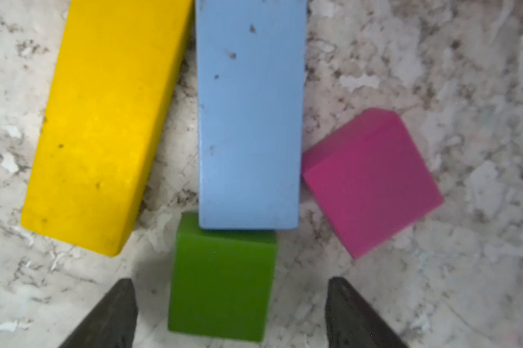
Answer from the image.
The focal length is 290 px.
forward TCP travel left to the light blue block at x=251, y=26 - 16 mm
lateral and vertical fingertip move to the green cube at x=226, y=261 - right by 0 mm and up by 20 mm
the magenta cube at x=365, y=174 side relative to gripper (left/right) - right
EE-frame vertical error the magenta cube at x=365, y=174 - up by 43 mm
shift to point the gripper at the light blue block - right by 7 mm and up by 78 mm
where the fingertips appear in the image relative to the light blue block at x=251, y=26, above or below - below
